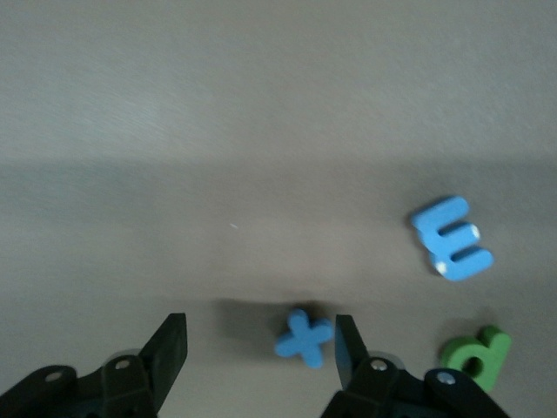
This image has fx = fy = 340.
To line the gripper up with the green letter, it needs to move ten centimetres right.
